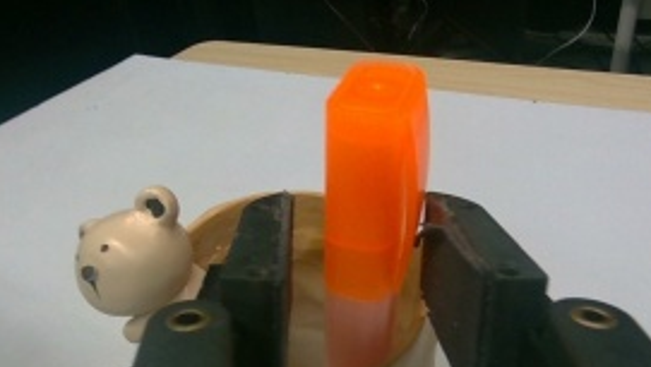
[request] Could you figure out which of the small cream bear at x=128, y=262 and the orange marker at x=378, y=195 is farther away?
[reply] The small cream bear.
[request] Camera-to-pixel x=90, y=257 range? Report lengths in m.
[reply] 0.111 m.
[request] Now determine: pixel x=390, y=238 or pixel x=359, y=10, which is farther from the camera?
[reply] Pixel x=359, y=10.
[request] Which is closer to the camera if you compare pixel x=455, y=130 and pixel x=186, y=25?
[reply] Pixel x=455, y=130.
